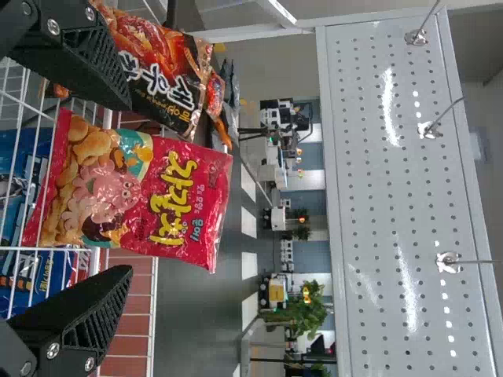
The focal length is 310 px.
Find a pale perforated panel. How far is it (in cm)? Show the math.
Position in the image: (402, 196)
Edges: (327, 201), (478, 190)
Apparent size = sqrt((478 - 327)**2 + (201 - 190)**2) = 151 px
Actual size ~ 19.1 cm
Distance from the camera = focal length * actual size / apparent size = 310 * 19.1 / 151 = 39.2 cm
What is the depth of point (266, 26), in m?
0.490
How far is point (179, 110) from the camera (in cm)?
44.6
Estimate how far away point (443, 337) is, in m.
0.362
